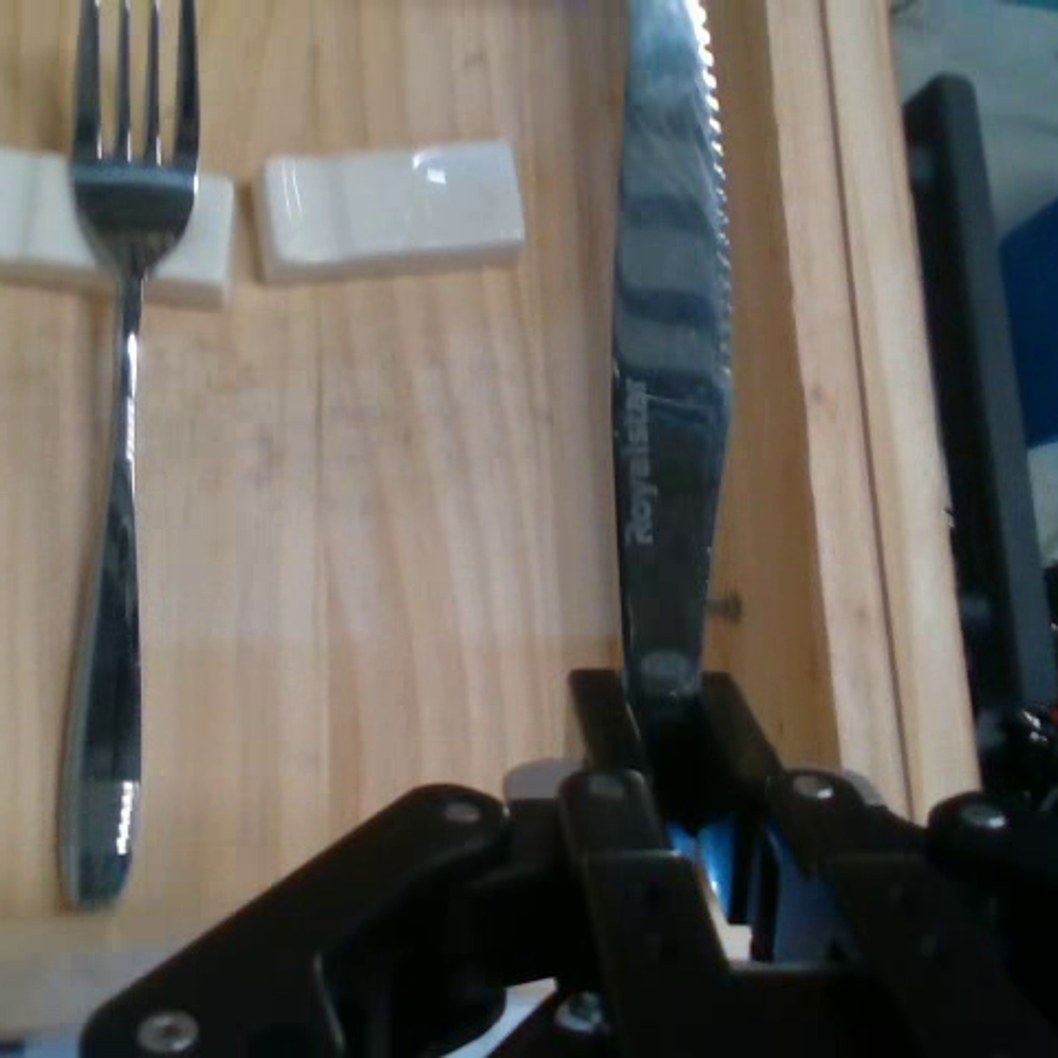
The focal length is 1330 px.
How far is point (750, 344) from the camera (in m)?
0.319
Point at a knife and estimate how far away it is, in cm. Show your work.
Pixel: (671, 397)
Edges: (613, 386), (730, 386)
Size in the image = 730 - 613 = 117 px
Physical size ≈ 1.4 cm
Distance = focal length × physical size / size in the image = 1330 × 1.4 / 117 = 15.9 cm
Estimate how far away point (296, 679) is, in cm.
35.8
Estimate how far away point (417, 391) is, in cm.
37.9
